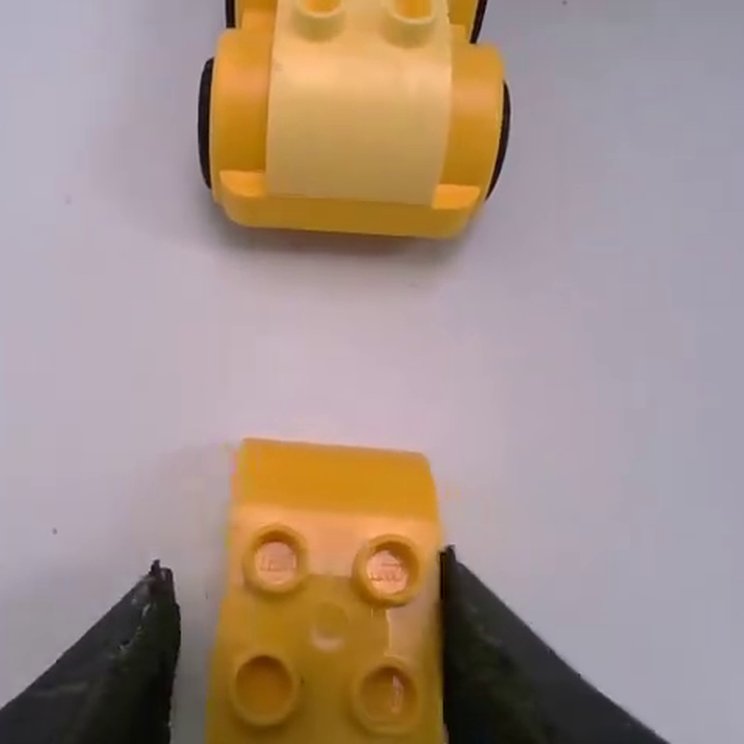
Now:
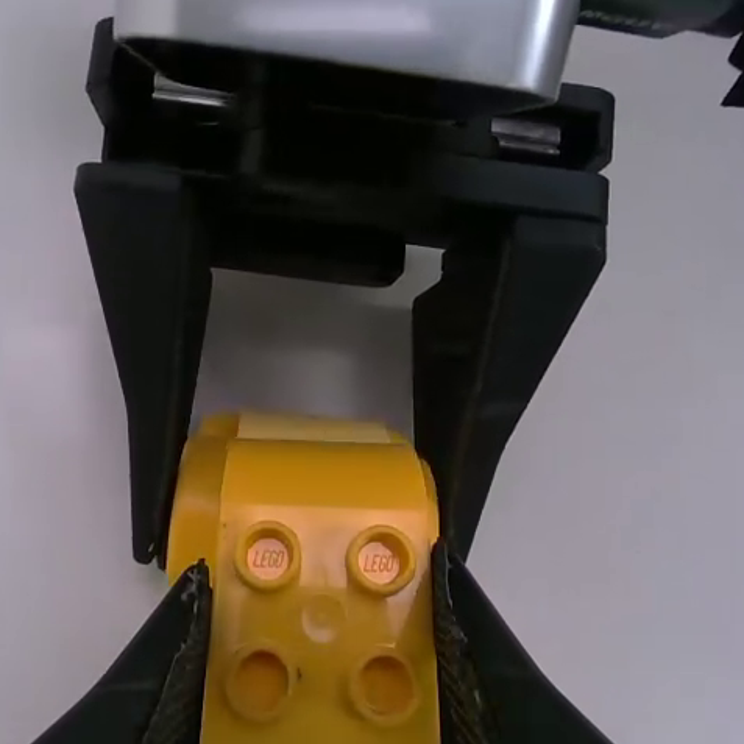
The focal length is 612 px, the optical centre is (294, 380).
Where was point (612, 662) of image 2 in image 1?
[700, 176]
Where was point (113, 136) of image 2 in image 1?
moved
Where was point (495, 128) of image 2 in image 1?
out of view
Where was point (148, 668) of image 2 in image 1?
on the gripper
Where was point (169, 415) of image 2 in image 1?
moved
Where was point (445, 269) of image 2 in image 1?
moved
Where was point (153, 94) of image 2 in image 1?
out of view
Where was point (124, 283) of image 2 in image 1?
moved
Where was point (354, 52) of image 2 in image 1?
out of view
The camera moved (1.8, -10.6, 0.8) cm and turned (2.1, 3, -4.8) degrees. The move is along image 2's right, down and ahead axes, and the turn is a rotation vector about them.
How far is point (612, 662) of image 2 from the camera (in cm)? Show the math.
Same point in image 1: (700, 176)
Lens distortion: small
Without the rotation = (700, 176) rotated by (-2.1, -3, 4.8) degrees = (665, 239)
Shift in y = 239 − 662 = -423 px
Pixels from centre = 239 − 380 = -141 px
Depth = (focal length × move down − pixels from centre × move ahead) / shift = (612 × (-10.6) − (-141) × 0.8) / (-423) = (-6487.2 − (-112.8)) / (-423) = -6374.4 / (-423) = 15.1 cm
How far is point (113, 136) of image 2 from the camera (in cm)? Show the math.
Same point in image 1: it moved, so can't triangulate
Depth ≈ 11.0 cm
